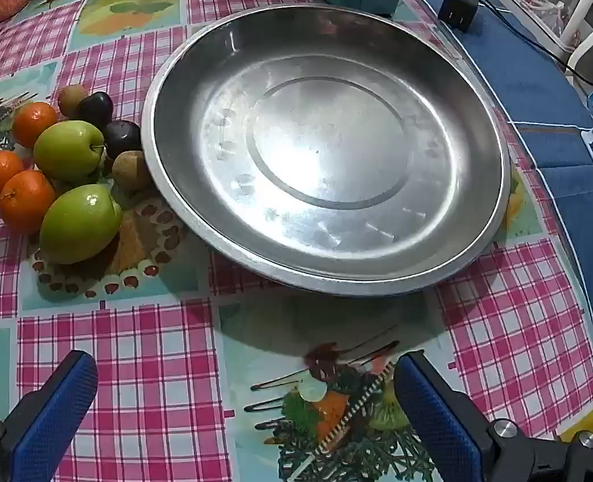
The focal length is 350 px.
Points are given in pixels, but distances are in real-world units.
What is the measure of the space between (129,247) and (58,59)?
0.755ft

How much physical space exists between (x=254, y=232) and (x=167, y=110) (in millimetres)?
95

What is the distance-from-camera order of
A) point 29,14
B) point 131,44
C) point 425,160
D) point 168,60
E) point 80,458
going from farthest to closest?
point 29,14 → point 131,44 → point 425,160 → point 168,60 → point 80,458

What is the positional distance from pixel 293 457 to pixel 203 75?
0.801 feet

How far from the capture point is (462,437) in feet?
0.217

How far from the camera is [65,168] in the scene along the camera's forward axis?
0.573 ft

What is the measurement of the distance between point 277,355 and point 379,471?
0.263 feet

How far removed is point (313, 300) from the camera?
0.183m

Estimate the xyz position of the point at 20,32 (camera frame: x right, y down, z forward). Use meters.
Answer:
(-0.313, -0.258, 0.265)

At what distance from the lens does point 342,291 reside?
0.156 metres

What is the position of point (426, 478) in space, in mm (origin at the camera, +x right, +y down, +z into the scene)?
(72, 120, 142)

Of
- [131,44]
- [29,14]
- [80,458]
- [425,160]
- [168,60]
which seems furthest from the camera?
[29,14]

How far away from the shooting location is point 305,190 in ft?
0.695

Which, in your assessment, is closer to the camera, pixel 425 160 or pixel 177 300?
pixel 177 300

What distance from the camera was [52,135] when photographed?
6.77 inches

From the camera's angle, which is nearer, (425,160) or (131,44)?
(425,160)

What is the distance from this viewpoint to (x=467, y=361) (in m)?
0.176

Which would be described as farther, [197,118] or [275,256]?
[197,118]

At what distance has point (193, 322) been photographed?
6.84 inches

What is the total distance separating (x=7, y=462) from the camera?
1.71 inches

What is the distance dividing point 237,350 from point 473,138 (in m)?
0.212

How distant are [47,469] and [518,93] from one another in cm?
42.6

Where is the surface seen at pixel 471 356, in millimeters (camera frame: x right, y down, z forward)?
(103, 64, 177)
